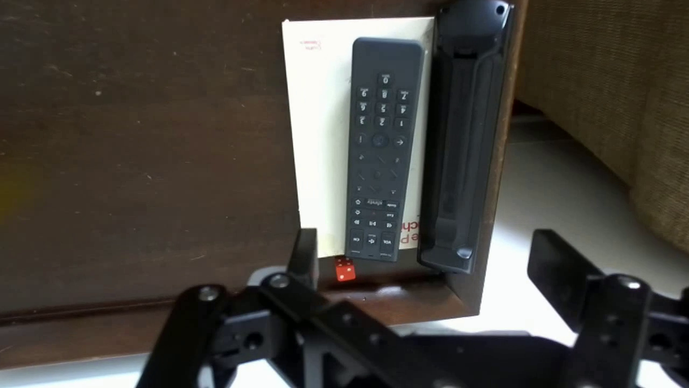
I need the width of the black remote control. Around 4 cm
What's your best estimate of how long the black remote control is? Around 17 cm
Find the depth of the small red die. Around 35 cm
